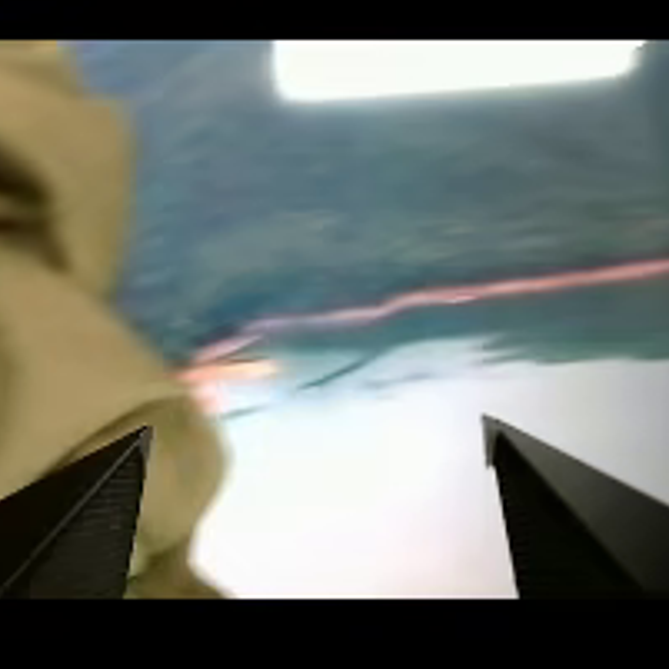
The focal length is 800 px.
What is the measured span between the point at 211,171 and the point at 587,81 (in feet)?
0.571

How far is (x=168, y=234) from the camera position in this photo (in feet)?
1.131

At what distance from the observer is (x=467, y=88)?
0.362 meters

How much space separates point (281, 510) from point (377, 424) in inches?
2.24

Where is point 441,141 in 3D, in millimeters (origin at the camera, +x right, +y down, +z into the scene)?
(47, -86, 358)

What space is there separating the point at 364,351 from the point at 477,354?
0.051m

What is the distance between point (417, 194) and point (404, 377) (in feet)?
0.267

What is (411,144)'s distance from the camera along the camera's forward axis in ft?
1.169

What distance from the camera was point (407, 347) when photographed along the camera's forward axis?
35.7 centimetres

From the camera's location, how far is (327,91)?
352 mm

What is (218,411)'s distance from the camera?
0.349 meters

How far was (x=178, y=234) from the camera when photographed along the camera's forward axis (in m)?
0.345

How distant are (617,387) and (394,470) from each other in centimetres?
10.9

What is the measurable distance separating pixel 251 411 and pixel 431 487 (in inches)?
3.41

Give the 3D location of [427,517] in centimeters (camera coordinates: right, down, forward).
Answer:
(4.1, 8.1, 35.5)

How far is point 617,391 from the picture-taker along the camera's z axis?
36.8 centimetres

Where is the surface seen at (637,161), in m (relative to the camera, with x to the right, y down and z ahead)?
(0.137, -0.078, 0.368)

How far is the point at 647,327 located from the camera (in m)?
0.370
